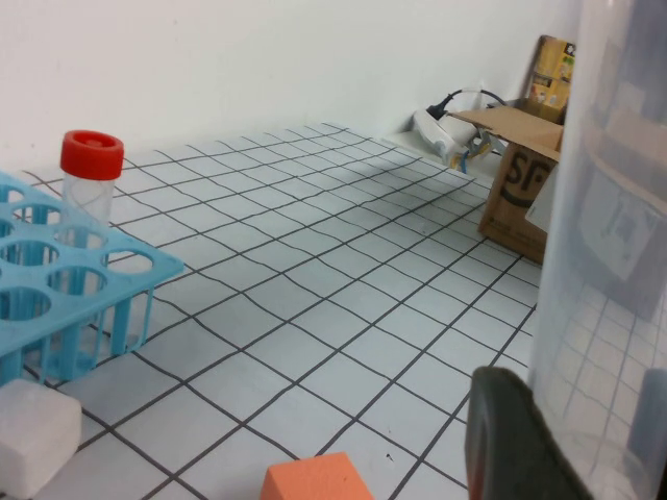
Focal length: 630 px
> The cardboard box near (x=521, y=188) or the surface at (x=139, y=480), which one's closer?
That's the surface at (x=139, y=480).
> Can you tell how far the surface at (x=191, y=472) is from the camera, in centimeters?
The camera is 27.8 centimeters from the surface at (x=191, y=472).
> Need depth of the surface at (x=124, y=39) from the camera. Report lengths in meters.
Its depth is about 0.552 meters.
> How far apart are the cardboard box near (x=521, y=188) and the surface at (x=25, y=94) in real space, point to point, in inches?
Close to 16.9 inches.
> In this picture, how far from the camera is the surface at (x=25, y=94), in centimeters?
Its depth is about 48.8 centimeters.
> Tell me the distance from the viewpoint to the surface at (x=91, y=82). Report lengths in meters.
It's roughly 0.540 meters from the lens.
